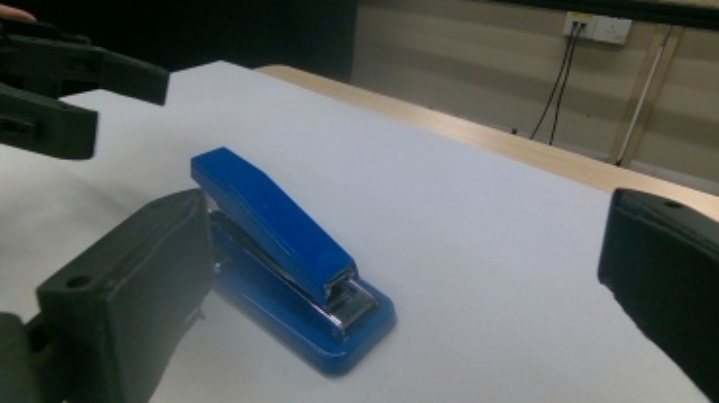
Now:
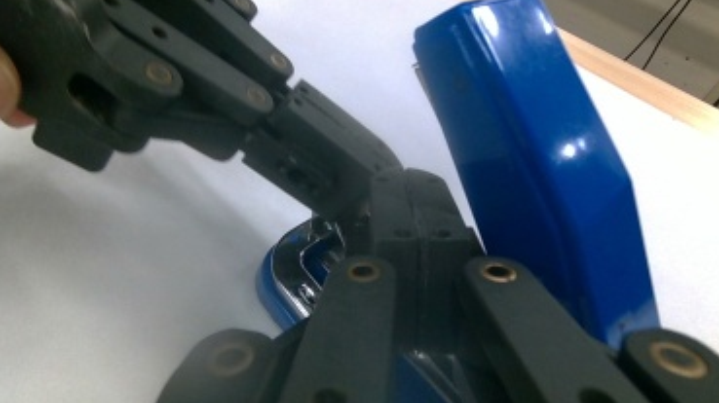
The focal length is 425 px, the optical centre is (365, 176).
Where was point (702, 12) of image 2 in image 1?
[582, 78]
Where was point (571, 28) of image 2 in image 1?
[489, 109]
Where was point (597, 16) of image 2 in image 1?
[506, 96]
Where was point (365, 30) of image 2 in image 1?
[259, 126]
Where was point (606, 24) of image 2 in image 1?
[515, 100]
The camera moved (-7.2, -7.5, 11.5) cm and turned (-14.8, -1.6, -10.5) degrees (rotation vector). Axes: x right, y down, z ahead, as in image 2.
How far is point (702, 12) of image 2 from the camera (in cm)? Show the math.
Same point in image 1: (582, 78)
Lens distortion: small
Corrected for the turn = (582, 78) rotated by (14.8, 1.6, 10.5) degrees = (644, -1)
Parallax in x = 644 - 702 = -58 px
Pixels from centre = 644 - 365 = 279 px
Depth = (focal length * move right - pixels from centre * move ahead) / parallax = (425 * (-7.2) - 279 * 11.5) / (-58) = (-3060 - 3208.5) / (-58) = -6268.5 / (-58) = 108.1 cm
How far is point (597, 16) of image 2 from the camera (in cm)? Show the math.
Same point in image 1: (506, 96)
Lens distortion: small
Corrected for the turn = (506, 96) rotated by (14.8, 1.6, 10.5) degrees = (555, 5)
Parallax in x = 555 - 597 = -42 px
Pixels from centre = 555 - 365 = 190 px
Depth = (focal length * move right - pixels from centre * move ahead) / parallax = (425 * (-7.2) - 190 * 11.5) / (-42) = (-3060 - 2185) / (-42) = -5245 / (-42) = 124.9 cm
